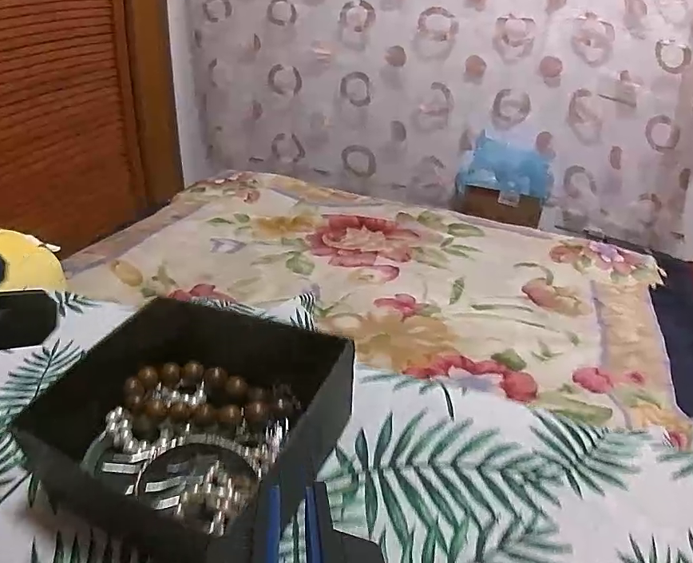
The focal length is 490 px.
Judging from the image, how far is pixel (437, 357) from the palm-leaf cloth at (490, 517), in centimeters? Just about 56.9 centimeters.
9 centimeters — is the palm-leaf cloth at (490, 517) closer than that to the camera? No.
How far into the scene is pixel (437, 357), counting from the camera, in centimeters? Around 78.1 centimeters.
